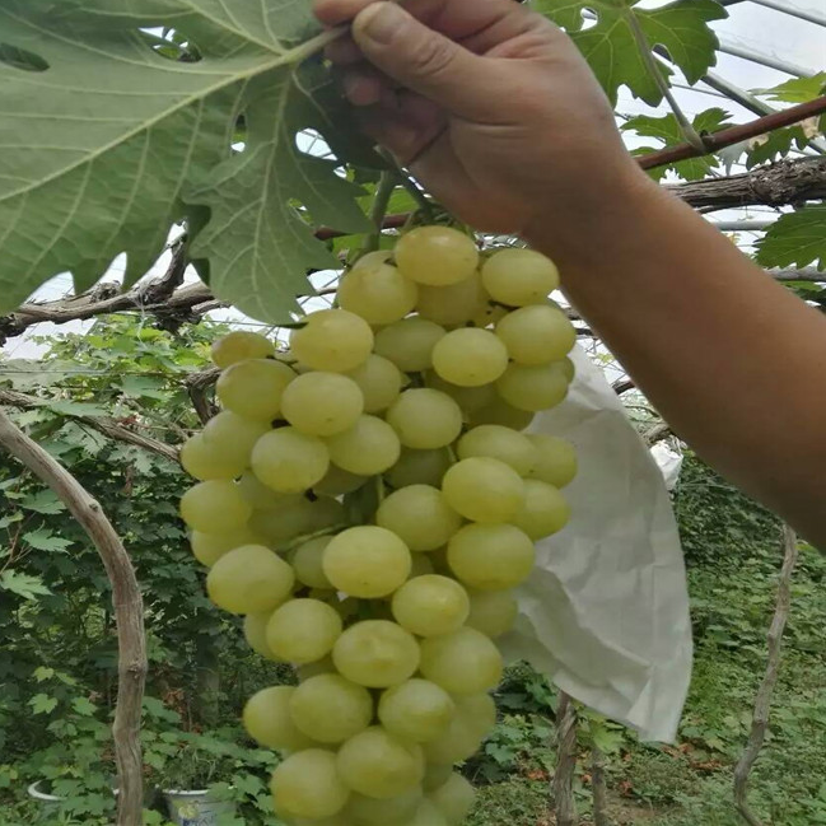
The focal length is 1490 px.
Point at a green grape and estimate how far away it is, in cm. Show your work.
Location: (490, 556)
Edge pixels: (447, 554), (533, 558)
Size in the image = √((533 − 447)² + (558 − 554)²) = 86 px
Real size ≈ 2.6 cm
Depth = focal length × real size / size in the image = 1490 × 2.6 / 86 = 45.0 cm
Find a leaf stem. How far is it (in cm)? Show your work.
Location: (663, 84)
Edge pixels: (626, 12), (700, 153)
Size in the image = √((700 − 626)² + (153 − 12)²) = 159 px
Real size ≈ 6.8 cm
Depth = focal length × real size / size in the image = 1490 × 6.8 / 159 = 63.7 cm
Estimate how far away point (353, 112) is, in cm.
50.3
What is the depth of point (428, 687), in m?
0.446
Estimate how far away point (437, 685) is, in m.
0.452
